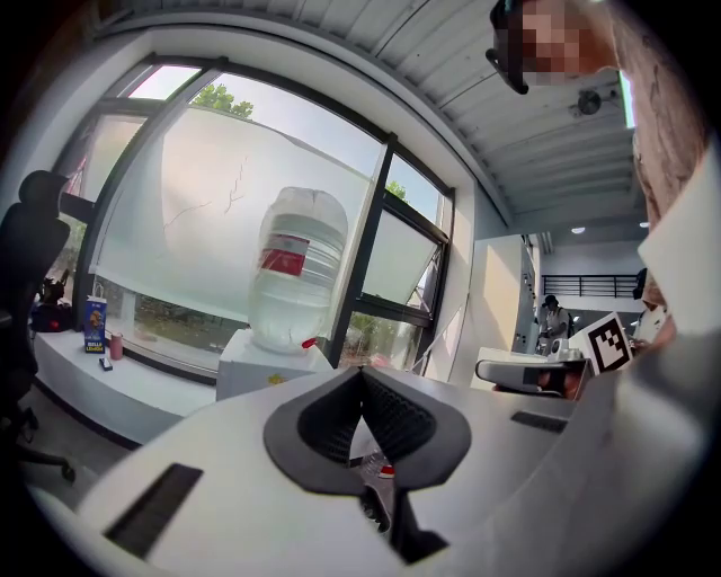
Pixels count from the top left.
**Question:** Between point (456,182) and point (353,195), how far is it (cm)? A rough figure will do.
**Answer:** About 131 centimeters, straight-line.

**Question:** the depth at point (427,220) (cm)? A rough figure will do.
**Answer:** About 145 centimeters from the camera.

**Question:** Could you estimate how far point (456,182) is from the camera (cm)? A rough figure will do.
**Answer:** Maybe 158 centimeters.

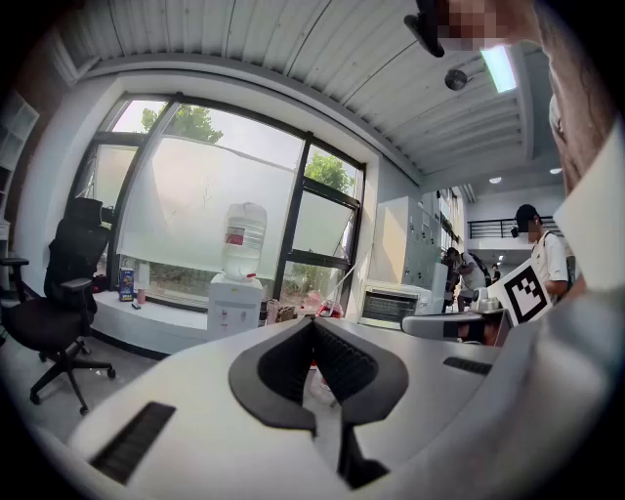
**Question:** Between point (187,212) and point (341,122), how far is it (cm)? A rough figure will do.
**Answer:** About 194 centimeters, straight-line.

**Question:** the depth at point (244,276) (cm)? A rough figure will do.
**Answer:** About 84 centimeters from the camera.

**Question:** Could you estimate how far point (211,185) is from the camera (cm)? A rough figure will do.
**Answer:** Maybe 119 centimeters.

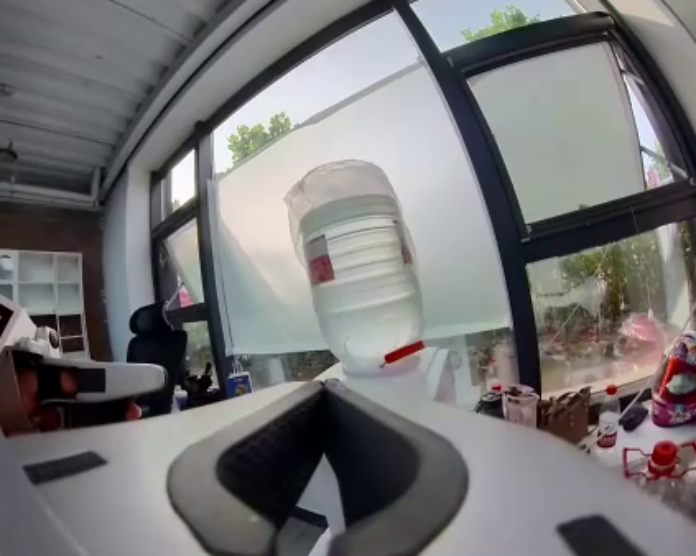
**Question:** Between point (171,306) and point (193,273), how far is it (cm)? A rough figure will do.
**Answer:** About 48 centimeters, straight-line.

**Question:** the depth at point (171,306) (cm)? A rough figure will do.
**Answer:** About 191 centimeters from the camera.

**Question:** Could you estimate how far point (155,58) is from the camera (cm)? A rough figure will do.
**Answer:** Maybe 110 centimeters.

